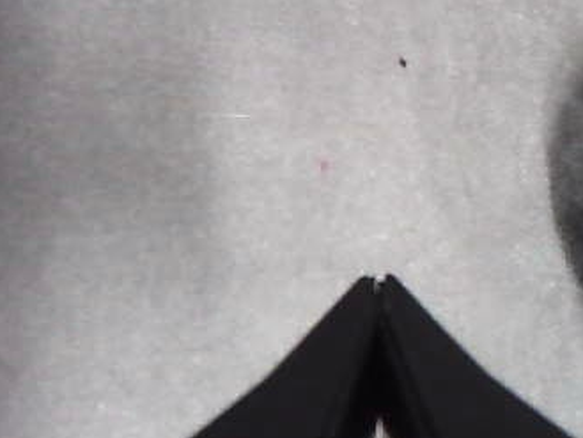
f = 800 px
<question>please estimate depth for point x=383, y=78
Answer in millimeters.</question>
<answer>262 mm.</answer>
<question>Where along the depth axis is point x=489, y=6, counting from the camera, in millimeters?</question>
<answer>288 mm.</answer>
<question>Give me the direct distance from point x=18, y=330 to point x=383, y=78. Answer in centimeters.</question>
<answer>13.2 cm.</answer>
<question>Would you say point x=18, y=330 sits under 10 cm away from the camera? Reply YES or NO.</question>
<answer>NO.</answer>
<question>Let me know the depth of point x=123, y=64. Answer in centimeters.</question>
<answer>22.2 cm.</answer>
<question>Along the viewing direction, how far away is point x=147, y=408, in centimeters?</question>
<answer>21.5 cm.</answer>
